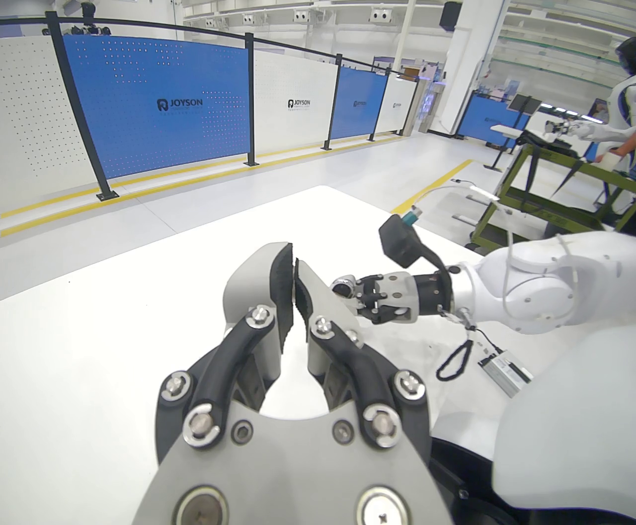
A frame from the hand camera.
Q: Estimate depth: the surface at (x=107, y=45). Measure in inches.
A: 54.2 inches
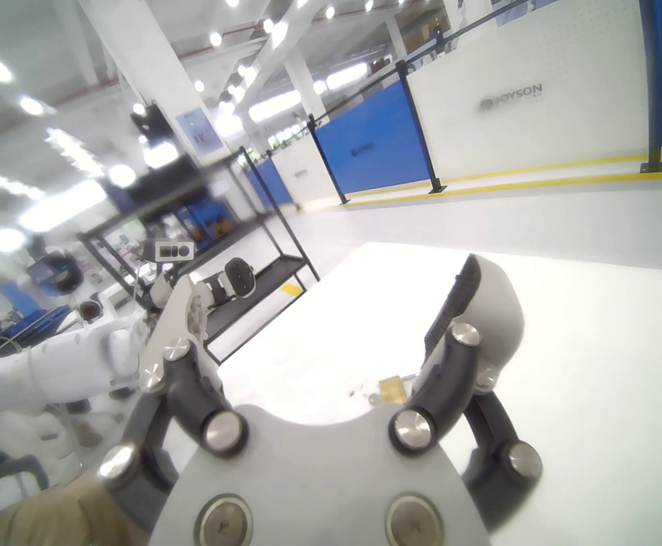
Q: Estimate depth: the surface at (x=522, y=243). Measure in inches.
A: 54.3 inches
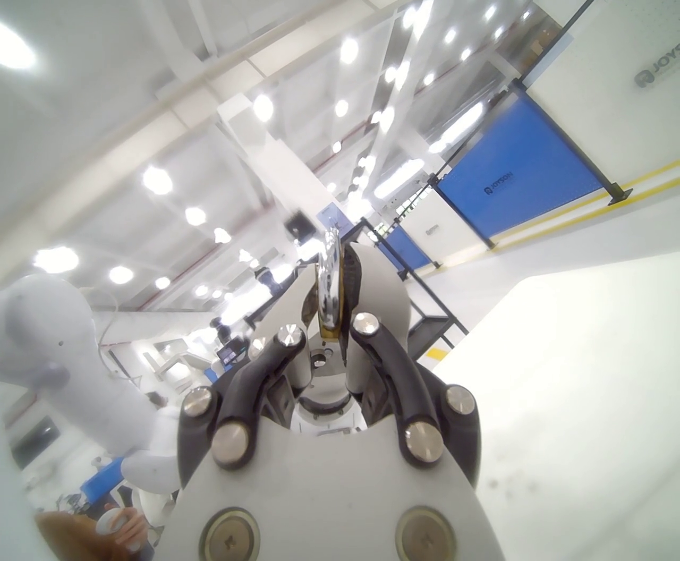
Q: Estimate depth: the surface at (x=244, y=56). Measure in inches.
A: 132.5 inches
